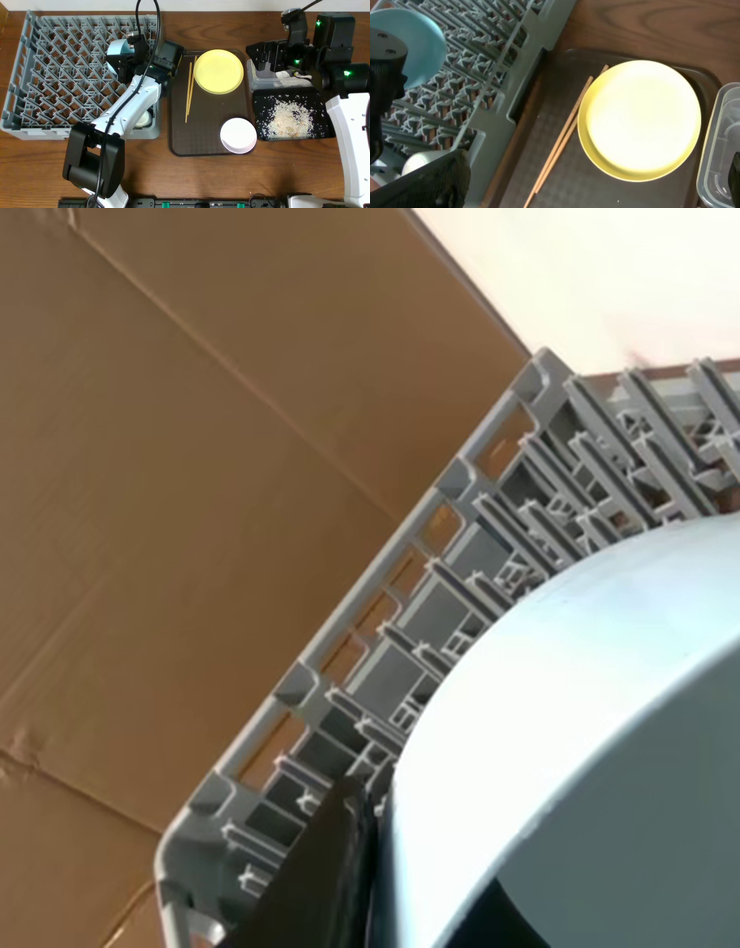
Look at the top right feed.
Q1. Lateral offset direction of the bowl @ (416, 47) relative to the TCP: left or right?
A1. left

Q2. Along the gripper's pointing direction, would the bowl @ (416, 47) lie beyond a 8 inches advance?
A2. Yes.

